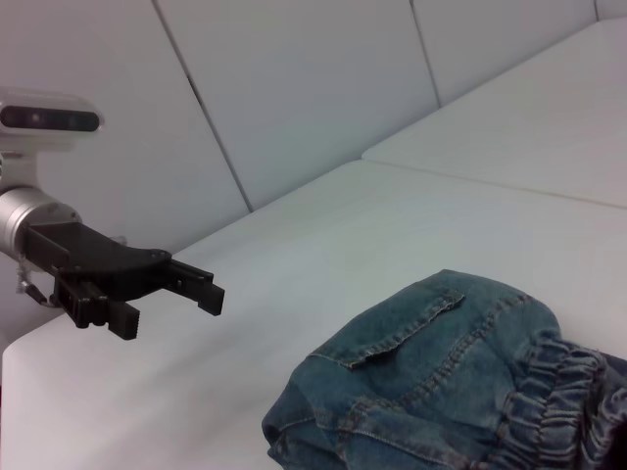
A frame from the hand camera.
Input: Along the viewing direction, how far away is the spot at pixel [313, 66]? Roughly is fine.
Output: Roughly 91 centimeters from the viewpoint.
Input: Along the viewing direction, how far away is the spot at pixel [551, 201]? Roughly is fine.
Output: Roughly 59 centimeters from the viewpoint.
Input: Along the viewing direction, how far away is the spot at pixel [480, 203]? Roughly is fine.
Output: Roughly 65 centimeters from the viewpoint.
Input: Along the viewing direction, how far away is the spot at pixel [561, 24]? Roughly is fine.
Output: Roughly 108 centimeters from the viewpoint.
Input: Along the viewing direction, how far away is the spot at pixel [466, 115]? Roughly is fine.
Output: Roughly 95 centimeters from the viewpoint.
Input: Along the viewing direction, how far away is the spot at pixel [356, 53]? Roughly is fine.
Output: Roughly 94 centimeters from the viewpoint.
